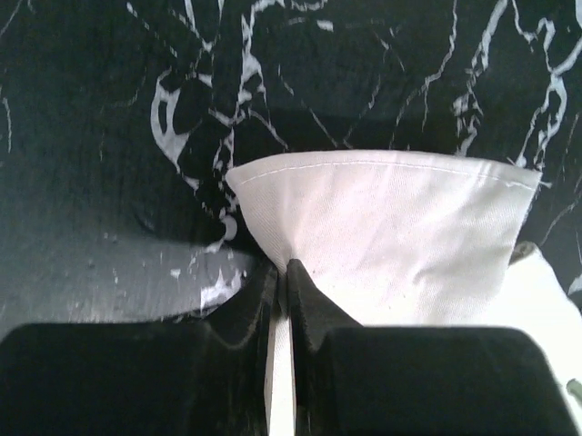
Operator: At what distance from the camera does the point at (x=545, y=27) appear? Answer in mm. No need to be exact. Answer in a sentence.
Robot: I'd estimate 152 millimeters.
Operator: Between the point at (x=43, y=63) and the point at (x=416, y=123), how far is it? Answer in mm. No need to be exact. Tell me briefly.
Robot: Looks like 136 millimeters.
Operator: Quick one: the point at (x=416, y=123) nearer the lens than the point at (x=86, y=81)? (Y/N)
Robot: N
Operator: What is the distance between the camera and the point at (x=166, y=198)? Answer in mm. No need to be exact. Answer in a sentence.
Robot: It's 131 millimeters away.
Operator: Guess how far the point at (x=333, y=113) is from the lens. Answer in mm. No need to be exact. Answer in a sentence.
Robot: That's 138 millimeters.
